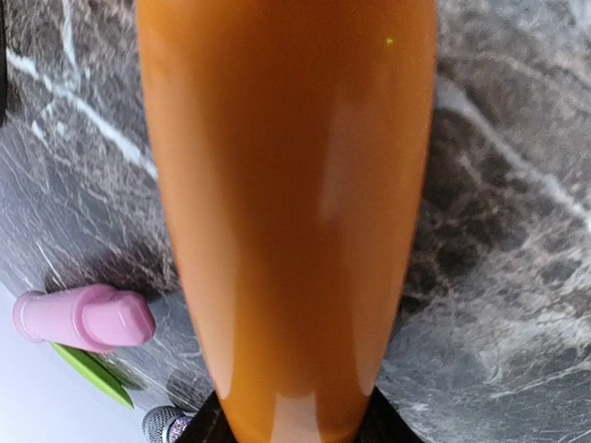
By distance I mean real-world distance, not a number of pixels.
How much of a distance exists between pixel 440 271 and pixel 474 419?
90 millimetres

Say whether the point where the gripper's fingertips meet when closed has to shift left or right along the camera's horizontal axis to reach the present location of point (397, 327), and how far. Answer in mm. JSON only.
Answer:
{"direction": "right", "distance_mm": 27}

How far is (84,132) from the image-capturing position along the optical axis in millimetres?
78

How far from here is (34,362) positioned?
379 millimetres

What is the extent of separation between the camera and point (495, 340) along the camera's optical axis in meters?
0.070

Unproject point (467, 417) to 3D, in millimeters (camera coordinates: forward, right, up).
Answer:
(99, 74, -80)

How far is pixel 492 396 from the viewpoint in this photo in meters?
0.085

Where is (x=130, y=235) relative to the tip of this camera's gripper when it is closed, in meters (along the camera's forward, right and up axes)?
(0.007, -0.056, 0.050)

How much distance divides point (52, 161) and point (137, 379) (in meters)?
0.233

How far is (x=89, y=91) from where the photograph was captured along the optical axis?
69 mm

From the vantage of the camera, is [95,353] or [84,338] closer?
[84,338]

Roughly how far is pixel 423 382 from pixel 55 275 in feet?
0.700

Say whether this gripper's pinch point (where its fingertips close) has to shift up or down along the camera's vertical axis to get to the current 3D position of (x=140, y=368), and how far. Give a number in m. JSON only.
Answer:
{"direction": "down", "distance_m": 0.060}

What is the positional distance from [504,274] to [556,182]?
0.024 m

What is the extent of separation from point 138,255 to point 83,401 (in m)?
0.511

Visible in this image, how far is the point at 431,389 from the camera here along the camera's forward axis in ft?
0.306

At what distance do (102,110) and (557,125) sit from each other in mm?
101

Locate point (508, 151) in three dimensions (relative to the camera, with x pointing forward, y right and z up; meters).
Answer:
(0.044, 0.038, 0.012)

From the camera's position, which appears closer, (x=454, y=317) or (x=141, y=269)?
(x=454, y=317)

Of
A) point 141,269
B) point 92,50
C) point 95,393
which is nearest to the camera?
point 92,50

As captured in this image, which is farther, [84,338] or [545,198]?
[84,338]

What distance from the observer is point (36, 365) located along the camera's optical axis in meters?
0.379

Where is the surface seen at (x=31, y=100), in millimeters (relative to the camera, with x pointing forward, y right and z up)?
(80, -89, 43)

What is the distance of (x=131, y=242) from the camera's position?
101mm

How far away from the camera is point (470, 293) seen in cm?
6.4

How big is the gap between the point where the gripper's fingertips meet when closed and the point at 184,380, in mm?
122

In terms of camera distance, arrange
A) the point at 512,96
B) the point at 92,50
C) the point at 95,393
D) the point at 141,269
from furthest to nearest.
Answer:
the point at 95,393
the point at 141,269
the point at 92,50
the point at 512,96
